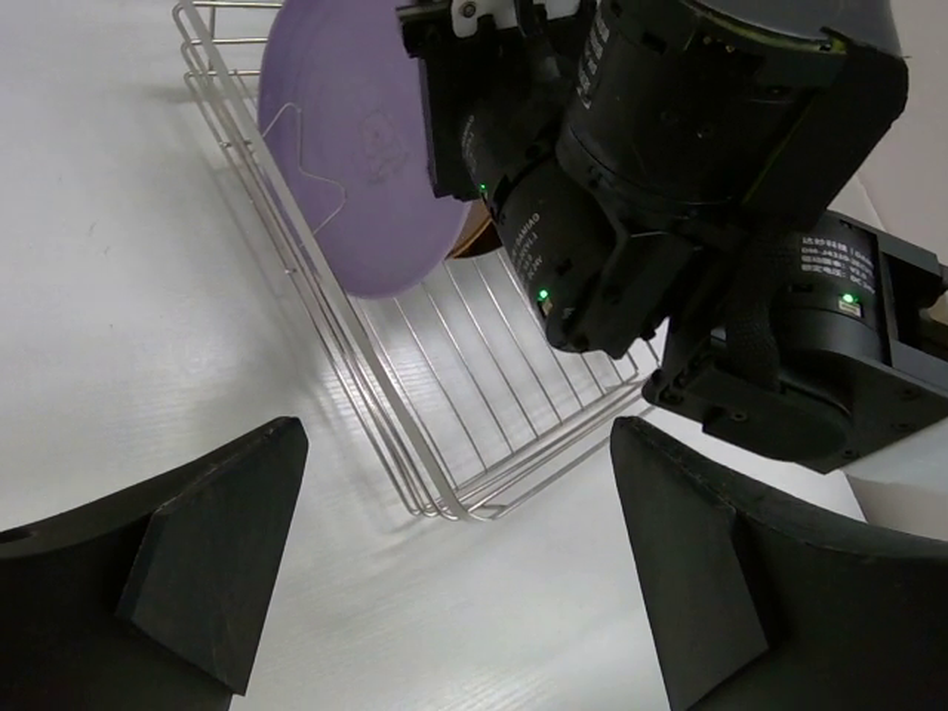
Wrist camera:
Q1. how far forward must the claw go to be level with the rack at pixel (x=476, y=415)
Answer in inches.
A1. 7.3 inches

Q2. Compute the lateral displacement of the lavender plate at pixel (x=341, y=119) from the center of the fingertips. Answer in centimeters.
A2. left 8.0 centimeters

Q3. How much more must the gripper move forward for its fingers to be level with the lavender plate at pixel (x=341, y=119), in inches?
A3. 10.7 inches

